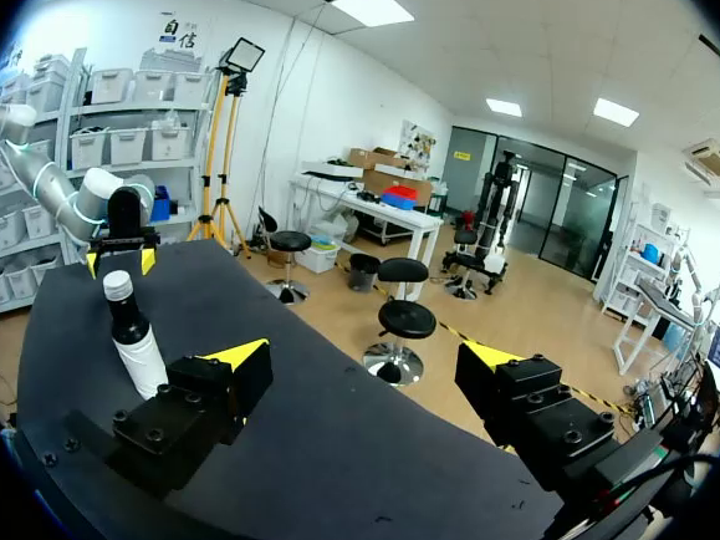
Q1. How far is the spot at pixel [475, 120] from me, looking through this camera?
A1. 444.2 cm

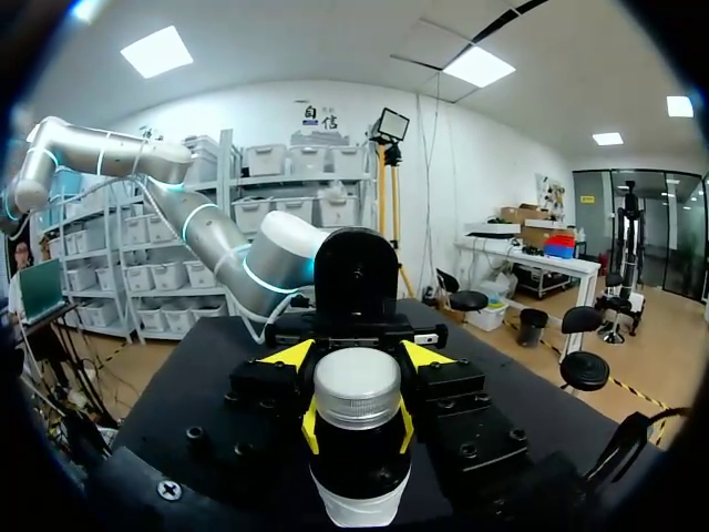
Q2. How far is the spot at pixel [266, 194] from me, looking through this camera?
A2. 189.5 cm

